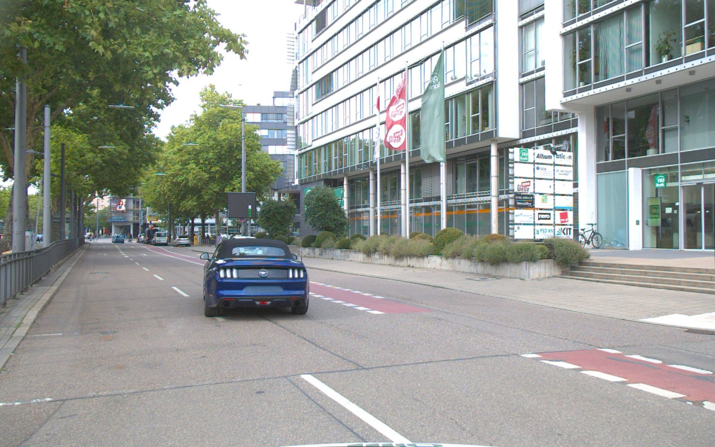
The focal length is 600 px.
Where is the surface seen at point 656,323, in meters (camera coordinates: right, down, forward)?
(5.44, 1.84, 11.15)

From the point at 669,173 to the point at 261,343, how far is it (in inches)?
945

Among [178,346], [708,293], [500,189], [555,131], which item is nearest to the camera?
[178,346]

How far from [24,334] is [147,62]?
5372 mm

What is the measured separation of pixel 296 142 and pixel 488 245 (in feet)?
160

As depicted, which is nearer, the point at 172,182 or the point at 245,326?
the point at 245,326

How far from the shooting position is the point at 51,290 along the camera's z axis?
55.0ft

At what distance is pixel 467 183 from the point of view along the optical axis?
132 ft

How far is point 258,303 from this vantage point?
32.9ft

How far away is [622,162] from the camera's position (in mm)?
28249

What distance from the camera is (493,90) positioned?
34.2 metres

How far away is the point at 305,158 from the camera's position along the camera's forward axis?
6380 cm

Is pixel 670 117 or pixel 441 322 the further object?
pixel 670 117

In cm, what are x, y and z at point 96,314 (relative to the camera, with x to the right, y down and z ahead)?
(-523, 178, 1179)

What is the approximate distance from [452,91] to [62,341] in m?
32.5

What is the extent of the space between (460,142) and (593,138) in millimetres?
9533

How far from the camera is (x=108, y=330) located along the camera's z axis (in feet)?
32.6

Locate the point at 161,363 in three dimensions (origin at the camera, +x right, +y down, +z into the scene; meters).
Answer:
(-2.43, 1.64, 7.22)

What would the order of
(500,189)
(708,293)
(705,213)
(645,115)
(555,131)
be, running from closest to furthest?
(708,293)
(705,213)
(645,115)
(555,131)
(500,189)

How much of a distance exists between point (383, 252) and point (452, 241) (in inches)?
207

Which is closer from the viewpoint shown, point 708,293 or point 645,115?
point 708,293

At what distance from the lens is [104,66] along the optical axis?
13.9 m

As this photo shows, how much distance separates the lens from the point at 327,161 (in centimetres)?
5798
